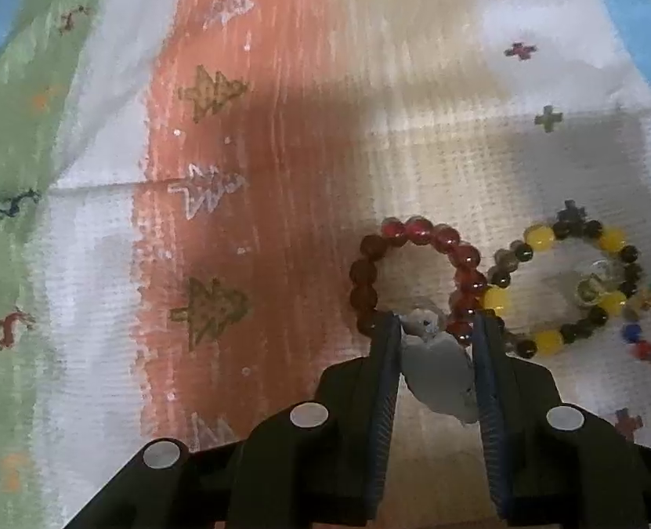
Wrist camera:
Of pixel (352, 140) and pixel (589, 439), the camera is closer to pixel (589, 439).
Measured from the camera, pixel (92, 309) is 23.4 centimetres away.
The camera is separated from pixel (577, 5) by 26.2 centimetres.
The z-distance from the camera to pixel (48, 417) is 22.0 centimetres.
